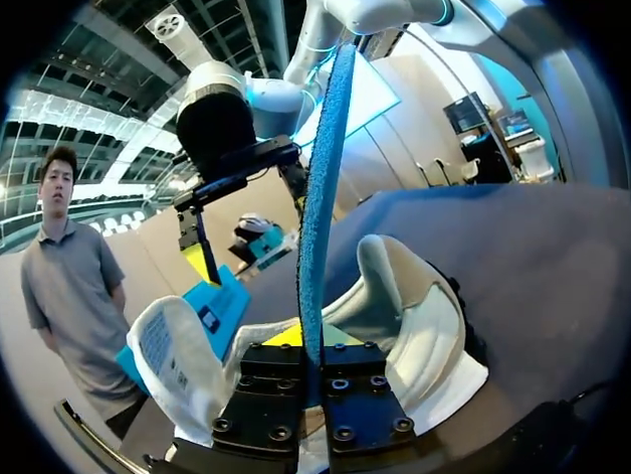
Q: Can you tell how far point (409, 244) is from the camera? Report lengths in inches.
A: 13.5 in
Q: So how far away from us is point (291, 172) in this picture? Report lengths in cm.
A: 18.6 cm
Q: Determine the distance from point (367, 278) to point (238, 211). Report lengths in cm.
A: 237.7 cm
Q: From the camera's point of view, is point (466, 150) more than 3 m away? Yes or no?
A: no
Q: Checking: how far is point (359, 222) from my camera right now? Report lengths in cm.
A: 67.7 cm
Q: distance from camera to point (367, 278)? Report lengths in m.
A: 0.131 m
